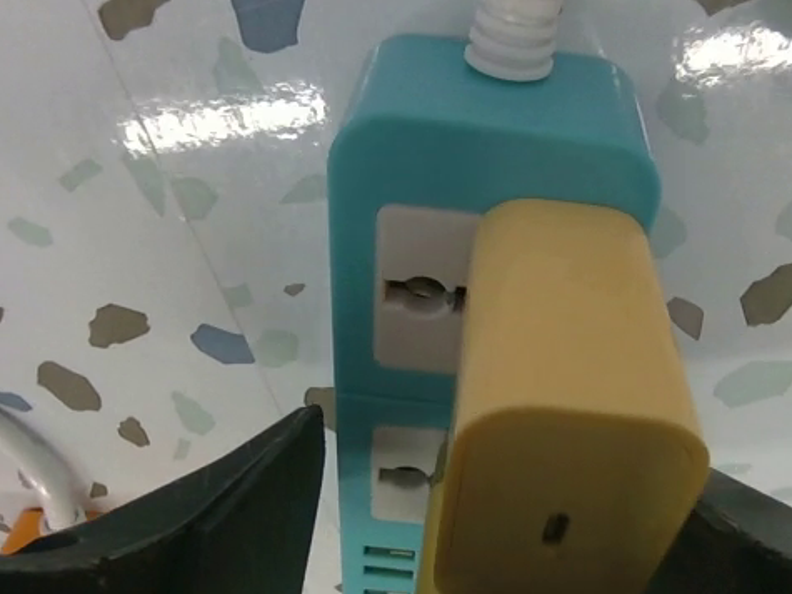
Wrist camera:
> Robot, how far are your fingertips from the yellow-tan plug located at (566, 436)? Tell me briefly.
The gap is 8.3cm.
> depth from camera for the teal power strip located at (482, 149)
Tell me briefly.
Estimated at 9.0cm.
